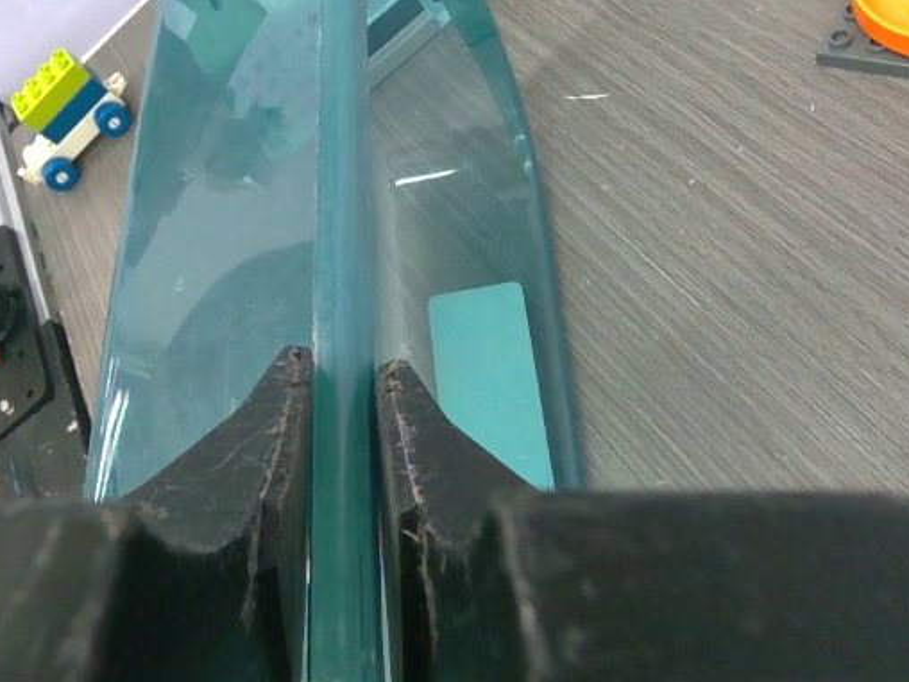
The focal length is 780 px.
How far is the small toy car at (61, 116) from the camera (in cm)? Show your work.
Real size ≈ 6.5 cm
Endpoints: (27, 83), (88, 142)
Size in pixels = sqrt((88 - 27)^2 + (142 - 83)^2) = 85 px
Distance from the camera = focal length * real size / size in pixels = 780 * 6.5 / 85 = 59.6 cm
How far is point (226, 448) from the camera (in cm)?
9.5
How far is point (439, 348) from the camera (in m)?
0.381
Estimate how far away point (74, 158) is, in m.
0.649
